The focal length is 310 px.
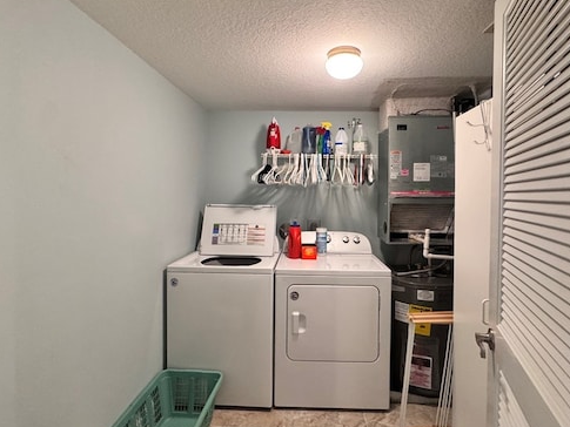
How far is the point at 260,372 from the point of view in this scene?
83.4 inches

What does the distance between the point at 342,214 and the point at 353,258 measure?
49cm

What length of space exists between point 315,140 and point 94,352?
2.05 m

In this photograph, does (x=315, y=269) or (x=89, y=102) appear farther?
(x=315, y=269)

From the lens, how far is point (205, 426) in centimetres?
186

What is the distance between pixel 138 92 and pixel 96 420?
1.63 m

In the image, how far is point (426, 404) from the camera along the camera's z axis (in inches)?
86.7

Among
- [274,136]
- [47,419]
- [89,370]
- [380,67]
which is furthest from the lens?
[274,136]

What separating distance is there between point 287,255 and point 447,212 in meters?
1.35

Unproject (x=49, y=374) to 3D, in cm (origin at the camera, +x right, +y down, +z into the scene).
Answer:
(-86, 59, 119)

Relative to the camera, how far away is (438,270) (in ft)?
7.87

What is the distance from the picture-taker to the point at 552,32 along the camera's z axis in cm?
63

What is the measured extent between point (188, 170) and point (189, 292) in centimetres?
96

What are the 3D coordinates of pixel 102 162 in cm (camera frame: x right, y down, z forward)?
(-83, -24, 143)

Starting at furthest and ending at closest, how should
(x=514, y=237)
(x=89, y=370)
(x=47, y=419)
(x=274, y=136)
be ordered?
(x=274, y=136)
(x=89, y=370)
(x=47, y=419)
(x=514, y=237)

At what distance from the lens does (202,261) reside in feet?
7.64

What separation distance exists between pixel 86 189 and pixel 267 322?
1.34m

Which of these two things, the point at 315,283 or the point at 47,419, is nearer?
the point at 47,419

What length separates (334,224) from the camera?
2837mm

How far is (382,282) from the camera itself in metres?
2.05

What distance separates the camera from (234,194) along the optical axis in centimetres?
292

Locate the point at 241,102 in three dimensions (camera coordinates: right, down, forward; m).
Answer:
(-0.37, -0.96, 2.60)

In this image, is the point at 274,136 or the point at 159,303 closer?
the point at 159,303
